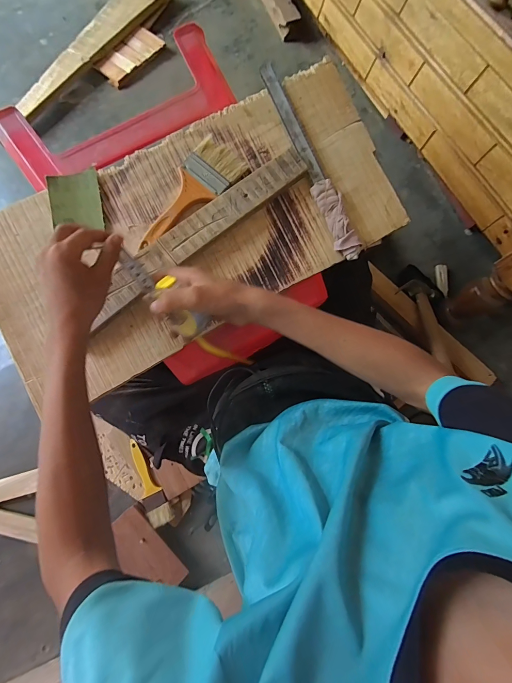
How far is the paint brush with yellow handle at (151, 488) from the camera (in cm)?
63.3
